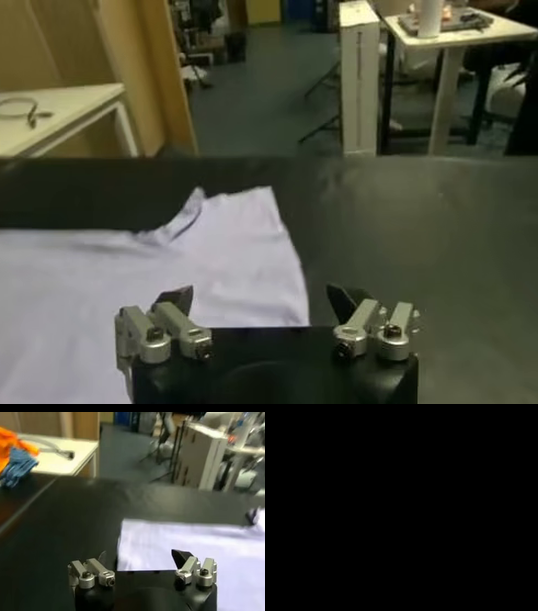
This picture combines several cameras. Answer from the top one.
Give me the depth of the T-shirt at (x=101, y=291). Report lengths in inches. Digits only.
15.6
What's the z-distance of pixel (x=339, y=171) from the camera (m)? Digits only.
0.563
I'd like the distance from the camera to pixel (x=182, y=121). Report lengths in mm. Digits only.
2384
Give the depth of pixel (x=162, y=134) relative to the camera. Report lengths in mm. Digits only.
2499
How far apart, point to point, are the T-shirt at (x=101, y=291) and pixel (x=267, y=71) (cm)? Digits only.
424.9
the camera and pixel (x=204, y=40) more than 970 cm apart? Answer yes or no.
no
